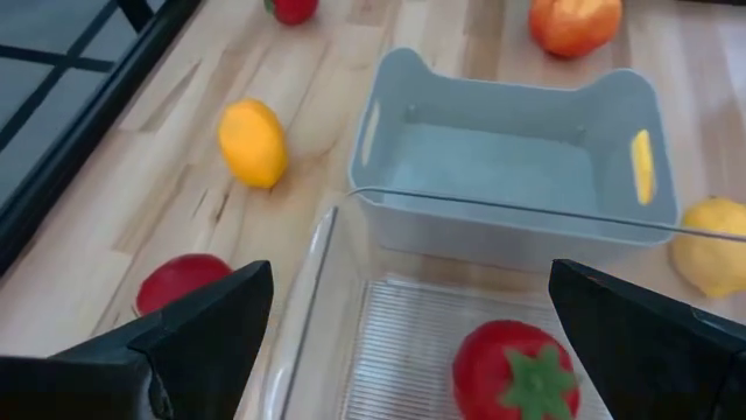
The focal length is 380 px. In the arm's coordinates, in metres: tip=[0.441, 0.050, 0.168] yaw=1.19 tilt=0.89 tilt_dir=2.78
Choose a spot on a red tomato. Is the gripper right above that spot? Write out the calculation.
Red tomato: pixel (518, 372)
Going straight down, the gripper lands at: (399, 371)
Gap right in the image ≈ 0.059 m
Gap up in the image ≈ -0.011 m
Image right, in the arm's axes = (cos(yaw), sin(yaw)) = (cos(1.19), sin(1.19)) = (0.372, 0.928)
Image up, in the arm's axes = (-sin(yaw), cos(yaw)) = (-0.928, 0.372)
Move = gap right × image right + gap up × image up = 0.059 × (0.372, 0.928) + (-0.011) × (-0.928, 0.372) = (0.032, 0.051) m
New position = tip + move = (0.441, 0.050) + (0.032, 0.051) = (0.473, 0.101) m
Distance to move = √(0.032² + 0.051²) = 0.060 m
Lined up (within 0.02 m)? 0.060 ≥ 0.02, so no
